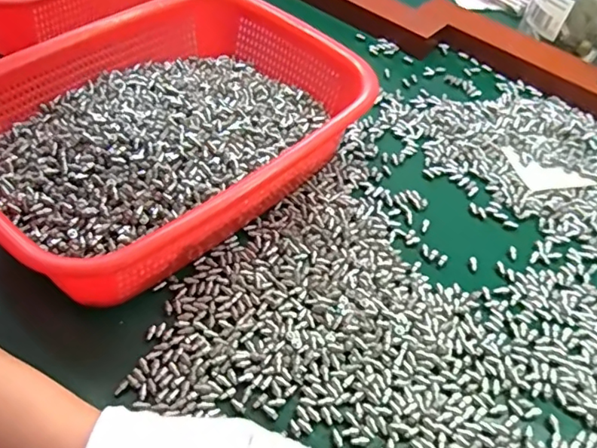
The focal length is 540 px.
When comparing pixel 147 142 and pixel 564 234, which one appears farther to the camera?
pixel 564 234

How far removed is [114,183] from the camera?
1.139 feet

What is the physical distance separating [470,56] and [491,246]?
9.76 inches

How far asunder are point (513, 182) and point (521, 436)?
8.19 inches

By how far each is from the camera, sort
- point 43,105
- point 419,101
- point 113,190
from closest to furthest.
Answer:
point 113,190 → point 43,105 → point 419,101

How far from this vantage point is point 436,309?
0.365m

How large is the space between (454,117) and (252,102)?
181mm

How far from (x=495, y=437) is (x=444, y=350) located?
0.055 meters

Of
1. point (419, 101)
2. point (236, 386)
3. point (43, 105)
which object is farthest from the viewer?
point (419, 101)

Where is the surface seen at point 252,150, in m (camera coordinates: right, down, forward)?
(-0.035, -0.055, 0.407)

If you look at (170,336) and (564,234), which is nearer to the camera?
(170,336)

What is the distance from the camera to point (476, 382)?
33.6 centimetres

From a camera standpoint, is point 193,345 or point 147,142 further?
point 147,142

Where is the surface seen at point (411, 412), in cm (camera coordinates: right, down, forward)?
(6.3, 10.8, 31.9)

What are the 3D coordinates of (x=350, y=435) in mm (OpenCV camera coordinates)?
(28, 117, 305)

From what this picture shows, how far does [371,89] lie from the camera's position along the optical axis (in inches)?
15.56

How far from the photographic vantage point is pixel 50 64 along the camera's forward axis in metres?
0.392

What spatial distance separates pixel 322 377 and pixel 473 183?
216 millimetres

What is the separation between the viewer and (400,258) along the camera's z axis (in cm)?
38.8

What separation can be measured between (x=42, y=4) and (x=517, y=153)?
0.417m

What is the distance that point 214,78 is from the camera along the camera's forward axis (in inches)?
17.94

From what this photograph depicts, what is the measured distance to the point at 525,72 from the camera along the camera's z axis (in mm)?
554

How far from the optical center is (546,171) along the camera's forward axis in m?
0.463
